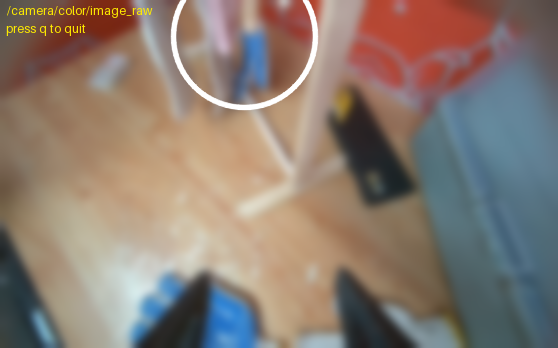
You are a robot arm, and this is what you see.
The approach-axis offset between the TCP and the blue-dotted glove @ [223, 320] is 10 cm.
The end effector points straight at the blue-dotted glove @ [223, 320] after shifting 7 cm left and 21 cm down.
